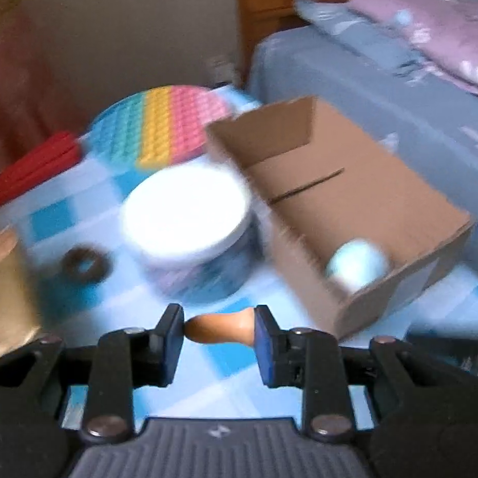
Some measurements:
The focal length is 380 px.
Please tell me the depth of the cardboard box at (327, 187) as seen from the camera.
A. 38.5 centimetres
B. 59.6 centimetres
A.
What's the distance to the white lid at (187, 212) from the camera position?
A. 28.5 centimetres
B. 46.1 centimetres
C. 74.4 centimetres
A.
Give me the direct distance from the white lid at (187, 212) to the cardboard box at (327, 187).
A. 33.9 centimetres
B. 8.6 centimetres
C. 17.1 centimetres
C.
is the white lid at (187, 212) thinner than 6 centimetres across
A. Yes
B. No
B.
